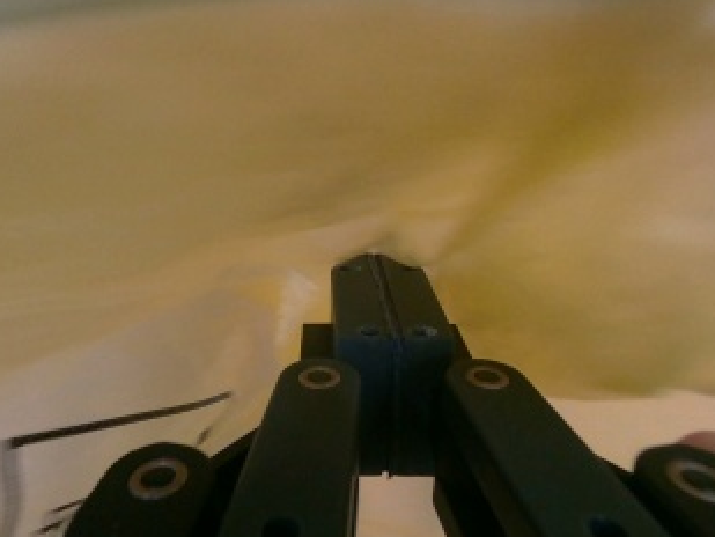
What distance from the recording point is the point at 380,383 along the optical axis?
3.25 inches

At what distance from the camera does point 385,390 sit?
0.08 metres

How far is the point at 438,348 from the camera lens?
82 mm

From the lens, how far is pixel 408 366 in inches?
3.21
